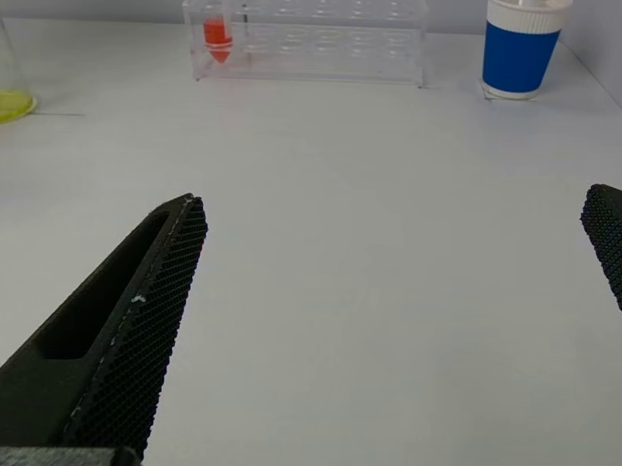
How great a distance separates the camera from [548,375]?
242 mm

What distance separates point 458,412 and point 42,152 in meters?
0.371

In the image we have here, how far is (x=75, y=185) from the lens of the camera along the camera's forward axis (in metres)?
0.383

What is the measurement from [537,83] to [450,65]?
0.355 ft

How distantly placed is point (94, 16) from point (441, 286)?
0.632 metres

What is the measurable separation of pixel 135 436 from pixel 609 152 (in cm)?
44.0

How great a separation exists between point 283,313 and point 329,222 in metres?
0.085

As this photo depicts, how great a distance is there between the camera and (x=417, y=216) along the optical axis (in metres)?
0.344

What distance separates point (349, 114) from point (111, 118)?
0.698 ft

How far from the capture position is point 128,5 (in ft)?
2.233

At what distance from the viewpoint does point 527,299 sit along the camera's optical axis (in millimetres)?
281

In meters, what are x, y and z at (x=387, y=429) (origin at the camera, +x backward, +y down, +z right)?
(-0.225, 0.088, 0.035)

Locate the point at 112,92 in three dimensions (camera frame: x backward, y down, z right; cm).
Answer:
(-50.8, -13.7, -19.2)

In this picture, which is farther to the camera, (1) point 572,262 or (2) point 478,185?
(2) point 478,185

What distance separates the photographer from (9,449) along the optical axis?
0.064 m

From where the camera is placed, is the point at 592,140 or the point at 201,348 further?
the point at 592,140

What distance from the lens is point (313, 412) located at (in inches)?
9.17

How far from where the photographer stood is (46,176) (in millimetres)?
391

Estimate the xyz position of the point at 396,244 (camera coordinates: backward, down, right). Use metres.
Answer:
(-0.322, 0.008, 0.055)

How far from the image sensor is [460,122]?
448mm

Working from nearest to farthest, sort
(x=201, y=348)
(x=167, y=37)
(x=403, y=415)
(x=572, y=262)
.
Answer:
(x=403, y=415) → (x=201, y=348) → (x=572, y=262) → (x=167, y=37)

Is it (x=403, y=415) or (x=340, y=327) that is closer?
(x=403, y=415)

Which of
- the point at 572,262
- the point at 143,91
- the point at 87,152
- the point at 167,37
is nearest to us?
the point at 572,262
